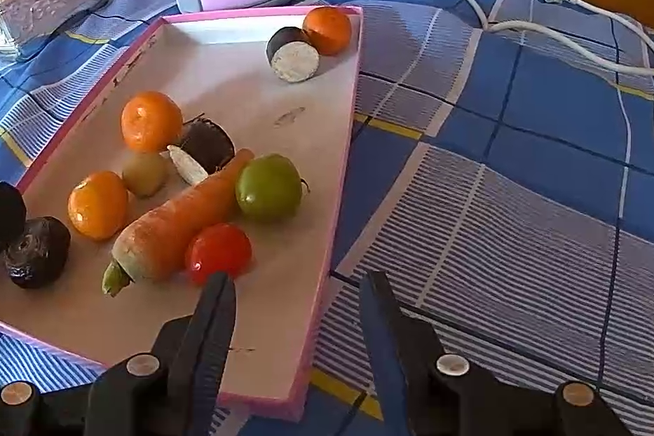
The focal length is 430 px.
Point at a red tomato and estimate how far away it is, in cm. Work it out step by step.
Location: (220, 250)
Endpoints: (184, 259), (252, 245)
Span in pixels = √((252 - 184)² + (259 - 245)²) = 69 px
Physical span ≈ 3.1 cm
Distance = focal length · physical span / span in pixels = 430 · 3.1 / 69 = 19.3 cm
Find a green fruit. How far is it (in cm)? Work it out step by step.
Location: (269, 187)
Endpoints: (235, 196), (302, 182)
Span in pixels = √((302 - 235)² + (196 - 182)²) = 68 px
Physical span ≈ 3.3 cm
Distance = focal length · physical span / span in pixels = 430 · 3.3 / 68 = 20.9 cm
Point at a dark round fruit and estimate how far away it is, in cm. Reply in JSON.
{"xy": [38, 251], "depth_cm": 19.2}
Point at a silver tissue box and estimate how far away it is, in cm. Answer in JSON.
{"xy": [40, 4], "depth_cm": 43.9}
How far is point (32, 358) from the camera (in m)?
0.175
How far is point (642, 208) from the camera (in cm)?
20.2
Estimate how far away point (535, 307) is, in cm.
17.1
